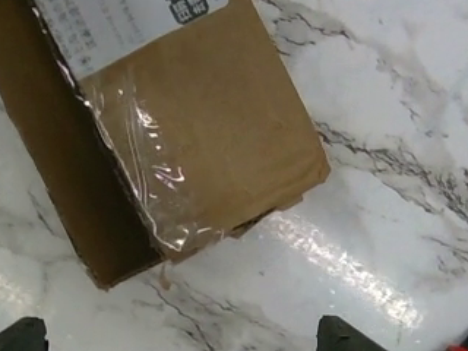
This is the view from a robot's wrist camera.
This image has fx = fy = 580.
> Would a gripper nudging the box located at (x=157, y=110) straight to the image's closest side edge push it right or left?
left
> If a hand at the photo's centre retreats from the box located at (x=157, y=110), does it go right or left?
right
